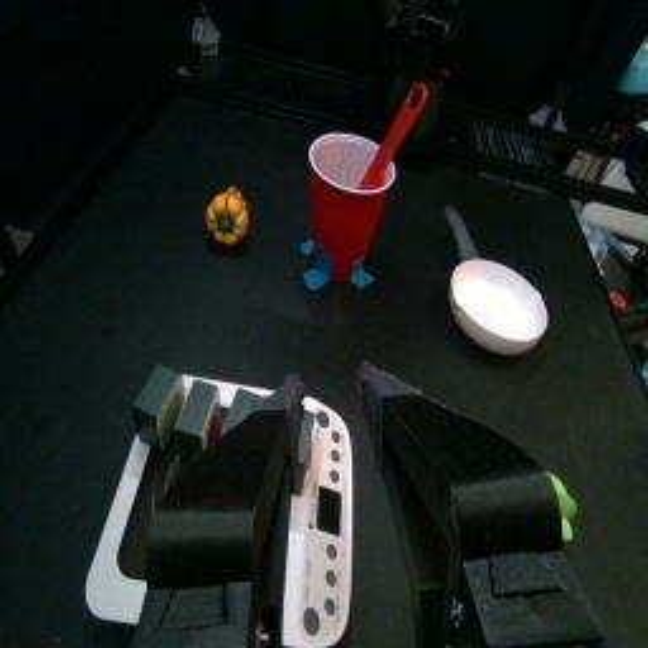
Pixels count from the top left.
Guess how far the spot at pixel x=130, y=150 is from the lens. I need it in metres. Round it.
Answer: 0.60 metres.
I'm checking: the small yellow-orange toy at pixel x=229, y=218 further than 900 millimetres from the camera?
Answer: No.
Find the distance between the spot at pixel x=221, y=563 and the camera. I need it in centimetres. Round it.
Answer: 7 centimetres.
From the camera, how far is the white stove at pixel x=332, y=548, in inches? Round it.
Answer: 12 inches.
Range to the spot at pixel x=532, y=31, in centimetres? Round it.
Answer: 77 centimetres.
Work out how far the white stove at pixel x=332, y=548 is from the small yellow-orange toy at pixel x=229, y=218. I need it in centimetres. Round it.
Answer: 33 centimetres.
